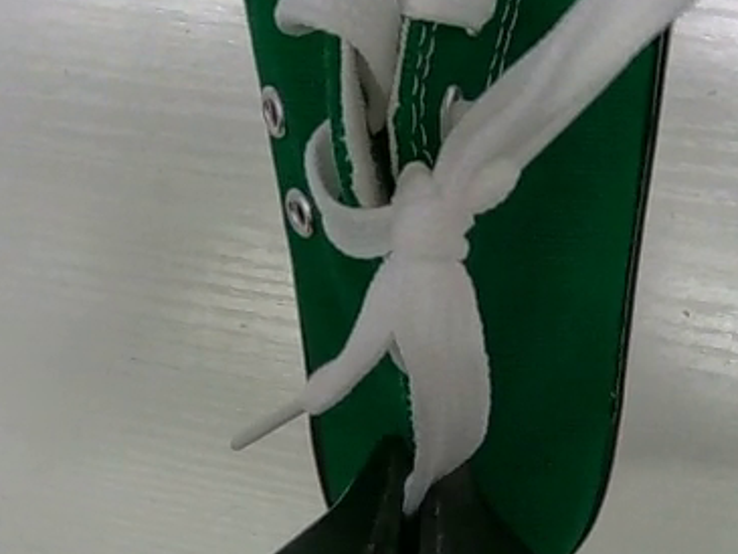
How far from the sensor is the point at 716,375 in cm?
17.4

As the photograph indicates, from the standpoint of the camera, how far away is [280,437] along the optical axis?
7.86 inches

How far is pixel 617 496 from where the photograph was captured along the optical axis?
0.610 feet

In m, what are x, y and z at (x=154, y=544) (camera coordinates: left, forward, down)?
(0.057, 0.215, 0.072)

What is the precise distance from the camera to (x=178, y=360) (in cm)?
19.9

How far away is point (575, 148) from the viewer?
153mm

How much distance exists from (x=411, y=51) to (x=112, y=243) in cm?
9.4

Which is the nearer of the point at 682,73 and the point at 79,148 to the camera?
the point at 682,73

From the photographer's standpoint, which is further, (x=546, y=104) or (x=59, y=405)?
(x=59, y=405)

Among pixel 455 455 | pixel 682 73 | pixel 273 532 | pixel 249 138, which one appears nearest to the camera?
pixel 455 455

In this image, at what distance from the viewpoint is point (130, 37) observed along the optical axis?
0.594 ft

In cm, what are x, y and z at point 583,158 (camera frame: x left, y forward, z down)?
(-4.2, 15.4, -2.3)

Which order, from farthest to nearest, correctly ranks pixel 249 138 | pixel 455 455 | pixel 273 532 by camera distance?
pixel 273 532, pixel 249 138, pixel 455 455

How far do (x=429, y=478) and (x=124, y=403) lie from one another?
11.4 cm

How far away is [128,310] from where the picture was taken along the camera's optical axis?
0.651 feet

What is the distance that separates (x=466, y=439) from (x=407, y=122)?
54 millimetres

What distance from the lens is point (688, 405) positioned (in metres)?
0.177

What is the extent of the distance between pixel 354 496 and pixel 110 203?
11.2cm

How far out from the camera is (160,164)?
187 mm

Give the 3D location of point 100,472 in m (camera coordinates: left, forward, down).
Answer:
(0.070, 0.212, 0.051)

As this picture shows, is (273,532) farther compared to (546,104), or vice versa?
(273,532)

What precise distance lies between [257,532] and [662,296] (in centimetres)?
11.9

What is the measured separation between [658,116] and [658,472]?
0.083 m
